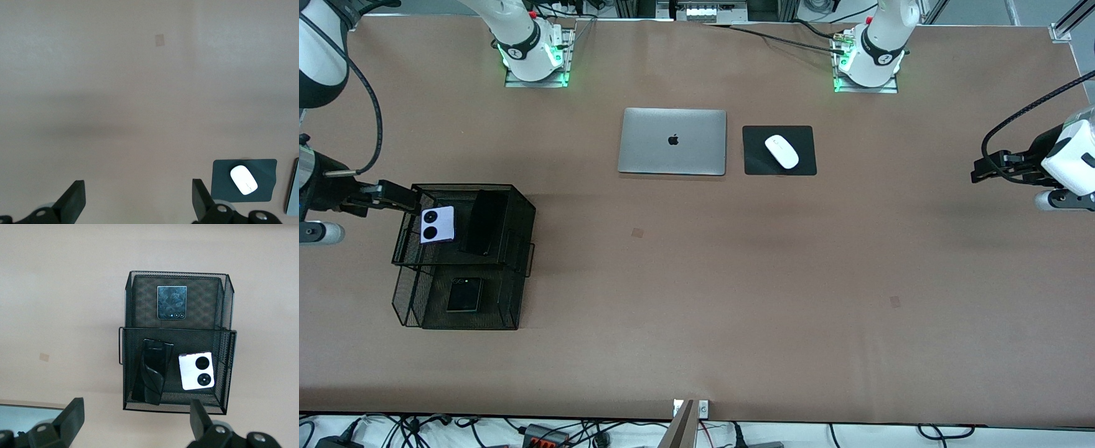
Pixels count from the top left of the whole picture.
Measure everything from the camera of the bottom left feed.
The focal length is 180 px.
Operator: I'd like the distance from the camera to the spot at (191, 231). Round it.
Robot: It's about 50 cm away.
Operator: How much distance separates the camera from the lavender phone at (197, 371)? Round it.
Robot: Roughly 42 cm.
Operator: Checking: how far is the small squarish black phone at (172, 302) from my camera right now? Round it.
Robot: Close to 49 cm.
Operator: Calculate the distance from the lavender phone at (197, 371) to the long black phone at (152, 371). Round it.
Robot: I'd say 10 cm.
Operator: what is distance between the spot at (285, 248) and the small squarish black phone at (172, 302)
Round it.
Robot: About 35 cm, straight-line.
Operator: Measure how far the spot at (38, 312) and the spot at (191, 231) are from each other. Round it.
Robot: Around 51 cm, point to point.
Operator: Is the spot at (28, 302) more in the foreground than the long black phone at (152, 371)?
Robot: no
